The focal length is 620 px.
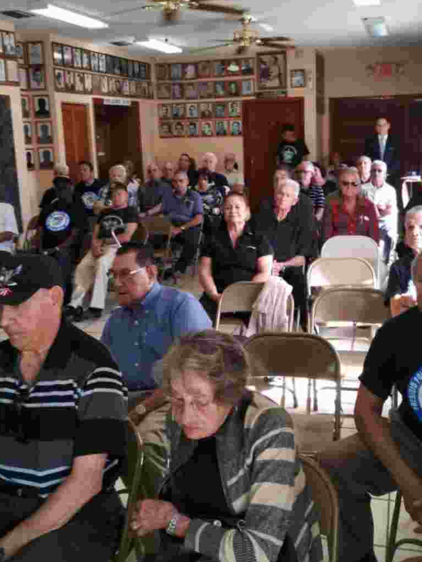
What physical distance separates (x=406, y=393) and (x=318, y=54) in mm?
9905

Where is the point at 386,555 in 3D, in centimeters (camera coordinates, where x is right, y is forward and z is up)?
(61, 220, -95)

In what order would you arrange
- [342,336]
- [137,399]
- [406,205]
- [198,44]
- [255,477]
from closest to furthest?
[255,477] → [137,399] → [342,336] → [406,205] → [198,44]

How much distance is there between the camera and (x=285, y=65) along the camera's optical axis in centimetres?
1069

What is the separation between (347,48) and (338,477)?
10.2 metres

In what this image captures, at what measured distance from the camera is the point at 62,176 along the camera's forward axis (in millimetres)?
7192

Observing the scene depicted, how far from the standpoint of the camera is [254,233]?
4.15m

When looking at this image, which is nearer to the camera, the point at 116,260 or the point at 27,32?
the point at 116,260

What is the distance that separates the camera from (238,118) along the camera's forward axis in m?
11.2

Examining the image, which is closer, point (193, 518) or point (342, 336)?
point (193, 518)

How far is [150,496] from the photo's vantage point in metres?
2.02

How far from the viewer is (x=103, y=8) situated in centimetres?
652

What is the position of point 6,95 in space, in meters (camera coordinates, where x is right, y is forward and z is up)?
(-2.42, 7.30, 2.19)

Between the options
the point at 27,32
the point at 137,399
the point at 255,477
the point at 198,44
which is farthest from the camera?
the point at 198,44

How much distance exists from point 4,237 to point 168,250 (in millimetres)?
1774

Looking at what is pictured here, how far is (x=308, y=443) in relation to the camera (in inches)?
93.4

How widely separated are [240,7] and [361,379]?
5.62m

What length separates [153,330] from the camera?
2.66 m

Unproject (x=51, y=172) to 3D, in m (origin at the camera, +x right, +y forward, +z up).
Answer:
(-2.18, 8.48, 1.48)

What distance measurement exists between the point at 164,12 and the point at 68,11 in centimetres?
203

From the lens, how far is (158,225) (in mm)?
7185

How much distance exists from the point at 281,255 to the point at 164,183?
3.98 m

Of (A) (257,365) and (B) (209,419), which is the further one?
(A) (257,365)
